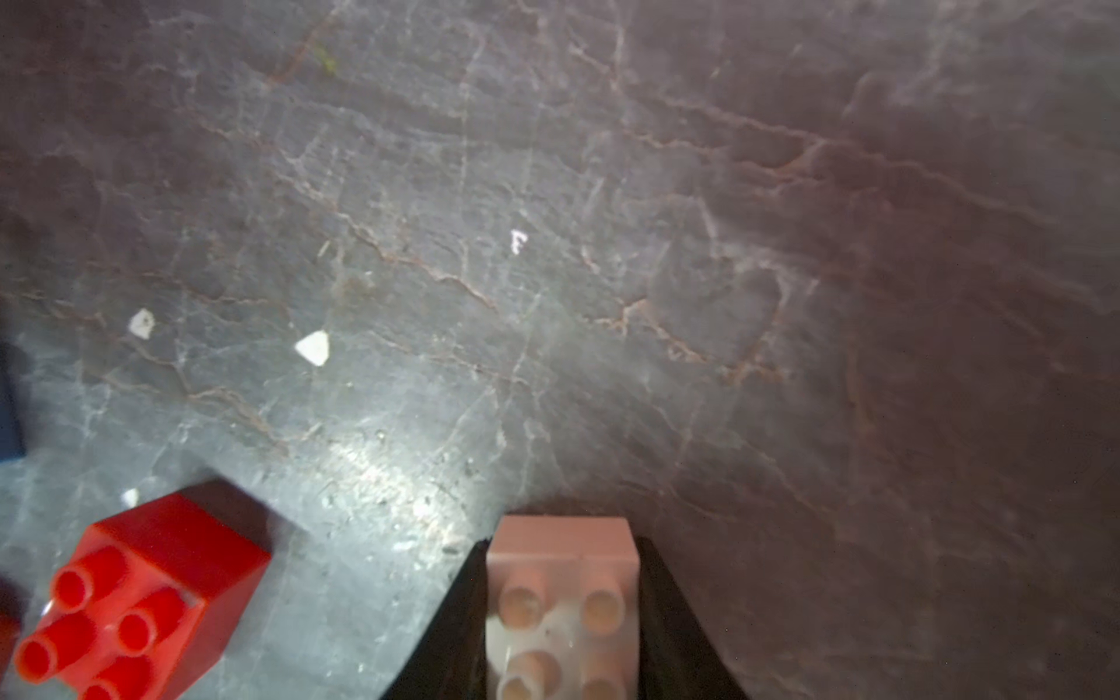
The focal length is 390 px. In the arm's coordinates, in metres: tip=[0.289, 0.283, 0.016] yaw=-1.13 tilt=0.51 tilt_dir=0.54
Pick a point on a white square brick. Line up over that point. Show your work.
White square brick: pixel (562, 583)
Spot straight below the gripper: (555, 567)
Error right in the picture ≈ 0.002 m
Error up in the picture ≈ 0.004 m
Picture right, in the arm's axes = (cos(yaw), sin(yaw)) = (cos(-1.13), sin(-1.13)) = (0.427, -0.904)
Picture up, in the arm's axes = (-sin(yaw), cos(yaw)) = (0.904, 0.427)
Move = error right × picture right + error up × picture up = 0.002 × (0.427, -0.904) + 0.004 × (0.904, 0.427) = (0.004, 0.000) m
Target = tip + move = (0.289, 0.283) + (0.004, 0.000) = (0.293, 0.283) m
Distance to move = √(0.004² + 0.000²) = 0.004 m
Lined up already (within 0.02 m)? 0.004 < 0.02, so yes
